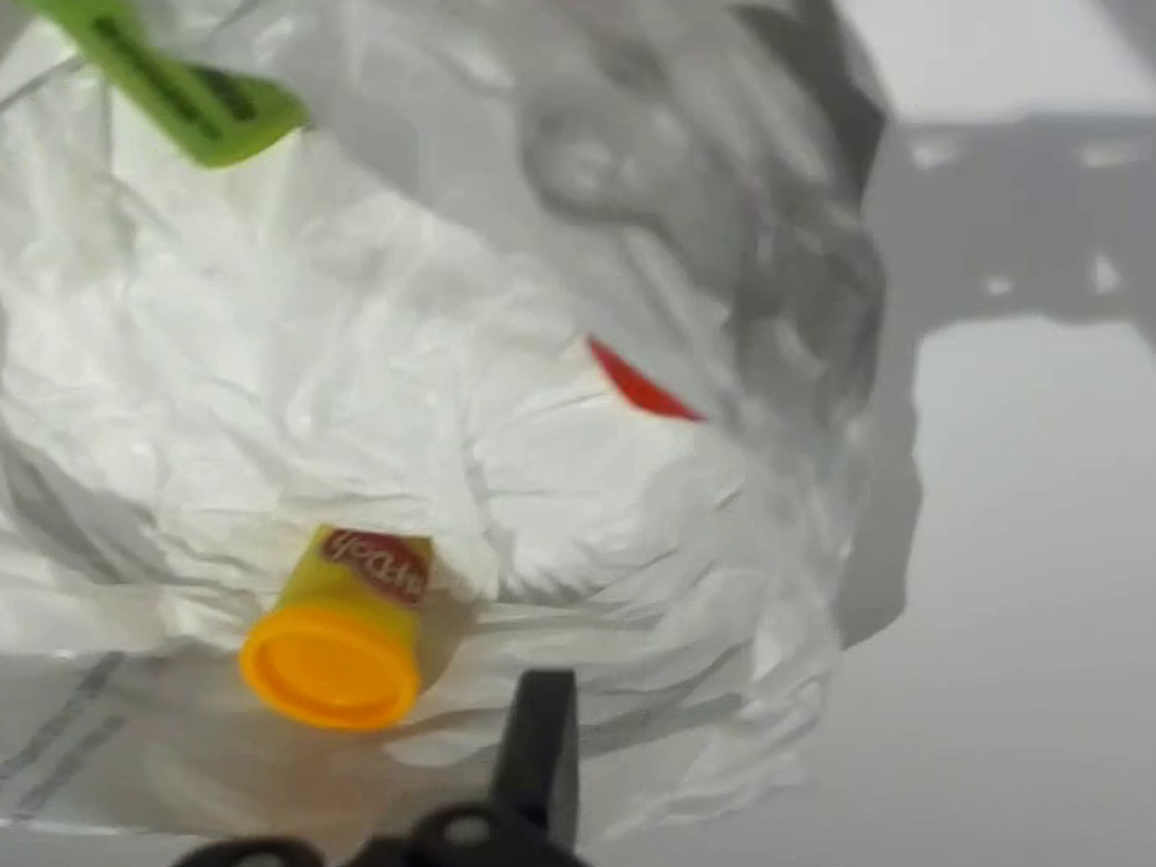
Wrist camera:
I'm curious how wide the orange lid at (330, 671) is. In centimeters, please. Digits only.

5.2

What's the camera depth reading for the orange lid at (330, 671) (centimeters)? Digits only.

34.7

